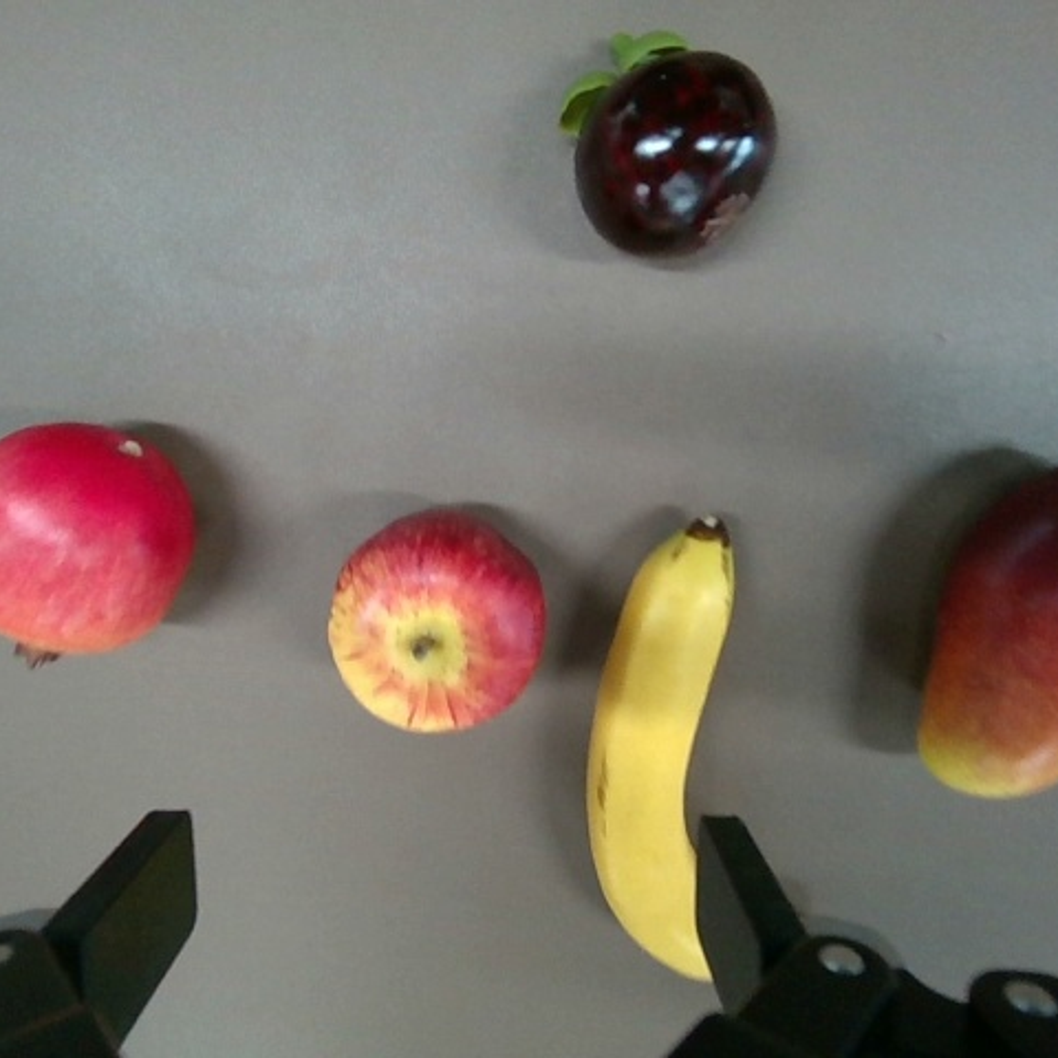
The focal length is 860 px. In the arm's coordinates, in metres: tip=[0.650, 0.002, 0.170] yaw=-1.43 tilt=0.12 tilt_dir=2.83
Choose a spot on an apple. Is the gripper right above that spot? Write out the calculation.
Apple: at (437, 620)
Going straight down, the gripper lands at: (484, 666)
Gap right in the image ≈ -0.015 m
Gap up in the image ≈ 0.014 m
Image right, in the arm's axes = (cos(yaw), sin(yaw)) = (cos(-1.43), sin(-1.43)) = (0.140, -0.990)
Image up, in the arm's axes = (-sin(yaw), cos(yaw)) = (0.990, 0.140)
Move = gap right · image right + gap up · image up = -0.015 · (0.140, -0.990) + 0.014 · (0.990, 0.140) = (0.012, 0.017) m
Target = tip + move = (0.650, 0.002) + (0.012, 0.017) = (0.662, 0.019) m
Length of the move = √(0.012² + 0.017²) = 0.021 m
Lined up (within 0.02 m)? 0.021 ≥ 0.02, so no
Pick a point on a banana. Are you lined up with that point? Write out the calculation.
Banana: at (657, 746)
Going straight down, the gripper lands at: (484, 666)
Gap right in the image ≈ 0.059 m
Gap up in the image ≈ -0.041 m
Image right, in the arm's axes = (cos(yaw), sin(yaw)) = (cos(-1.43), sin(-1.43)) = (0.140, -0.990)
Image up, in the arm's axes = (-sin(yaw), cos(yaw)) = (0.990, 0.140)
Move = gap right · image right + gap up · image up = 0.059 · (0.140, -0.990) + (-0.041) · (0.990, 0.140) = (-0.032, -0.064) m
Target = tip + move = (0.650, 0.002) + (-0.032, -0.064) = (0.618, -0.062) m
Length of the move = √((-0.032)² + (-0.064)²) = 0.072 m
Lined up (within 0.02 m)? 0.072 ≥ 0.02, so no
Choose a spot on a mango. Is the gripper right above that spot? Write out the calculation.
Mango: at (1050, 627)
Going straight down, the gripper lands at: (484, 666)
Gap right in the image ≈ 0.177 m
Gap up in the image ≈ 0.009 m
Image right, in the arm's axes = (cos(yaw), sin(yaw)) = (cos(-1.43), sin(-1.43)) = (0.140, -0.990)
Image up, in the arm's axes = (-sin(yaw), cos(yaw)) = (0.990, 0.140)
Move = gap right · image right + gap up · image up = 0.177 · (0.140, -0.990) + 0.009 · (0.990, 0.140) = (0.034, -0.174) m
Target = tip + move = (0.650, 0.002) + (0.034, -0.174) = (0.684, -0.172) m
Length of the move = √(0.034² + (-0.174)²) = 0.177 m
Lined up (within 0.02 m)? 0.177 ≥ 0.02, so no
